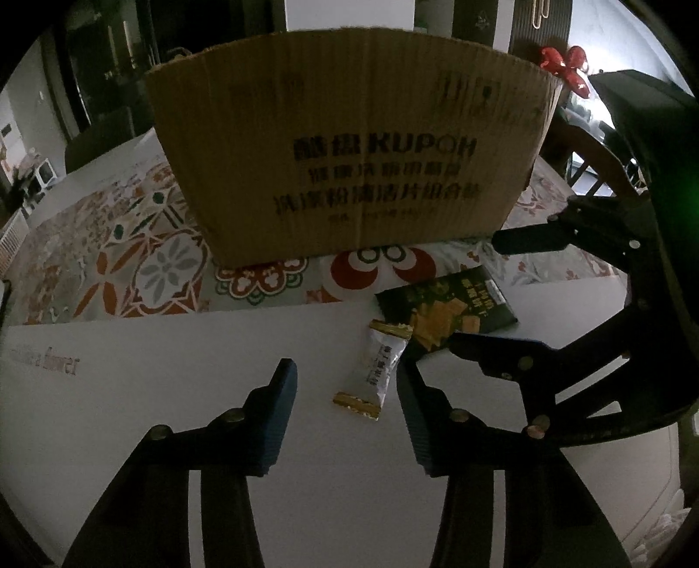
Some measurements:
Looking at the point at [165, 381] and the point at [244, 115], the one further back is the point at [165, 381].
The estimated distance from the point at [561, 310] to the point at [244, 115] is 24.7 cm.
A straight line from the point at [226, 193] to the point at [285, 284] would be 7.4 cm long.
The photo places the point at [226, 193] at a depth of 12.8 cm.
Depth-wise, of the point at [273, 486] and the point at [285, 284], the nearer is the point at [273, 486].
